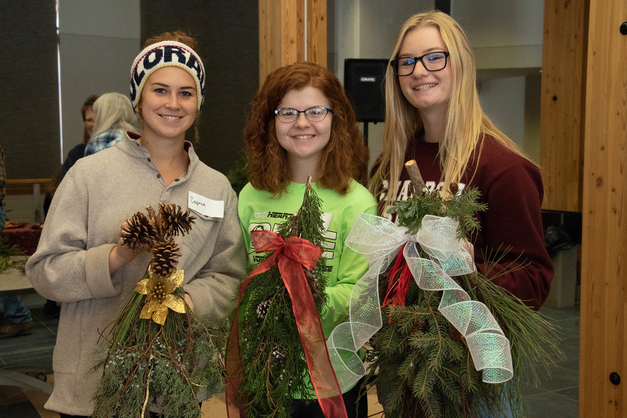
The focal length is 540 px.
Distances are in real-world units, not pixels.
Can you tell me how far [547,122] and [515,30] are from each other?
21.5 inches

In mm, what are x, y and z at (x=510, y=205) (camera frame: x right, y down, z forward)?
(531, -10, 1457)

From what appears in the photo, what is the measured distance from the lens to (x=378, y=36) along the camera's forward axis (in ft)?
11.4

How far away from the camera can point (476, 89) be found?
66.6 inches

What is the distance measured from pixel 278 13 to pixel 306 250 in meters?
2.32

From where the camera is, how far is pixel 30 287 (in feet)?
9.92

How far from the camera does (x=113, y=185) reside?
1575 millimetres

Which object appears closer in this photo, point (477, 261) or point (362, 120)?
point (477, 261)

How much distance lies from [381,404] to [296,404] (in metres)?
0.35

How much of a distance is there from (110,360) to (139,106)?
33.5 inches

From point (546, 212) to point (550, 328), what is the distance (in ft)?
6.78

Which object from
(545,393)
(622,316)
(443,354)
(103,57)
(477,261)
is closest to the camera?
(443,354)

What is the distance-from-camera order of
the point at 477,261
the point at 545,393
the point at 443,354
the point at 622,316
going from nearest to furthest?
the point at 443,354 → the point at 477,261 → the point at 622,316 → the point at 545,393

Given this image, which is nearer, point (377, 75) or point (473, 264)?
point (473, 264)

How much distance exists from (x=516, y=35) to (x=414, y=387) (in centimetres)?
241

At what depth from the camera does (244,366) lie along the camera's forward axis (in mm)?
1261

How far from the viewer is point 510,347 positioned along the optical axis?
1.09m

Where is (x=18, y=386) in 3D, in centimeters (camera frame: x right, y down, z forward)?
(-180, 108, 329)

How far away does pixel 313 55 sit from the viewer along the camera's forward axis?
10.9 feet

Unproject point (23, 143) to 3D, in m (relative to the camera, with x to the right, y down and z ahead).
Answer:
(-1.57, -0.36, 2.93)

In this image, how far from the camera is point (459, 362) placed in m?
1.08

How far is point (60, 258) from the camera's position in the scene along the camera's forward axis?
147 cm

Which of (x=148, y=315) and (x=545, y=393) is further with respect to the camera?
(x=545, y=393)
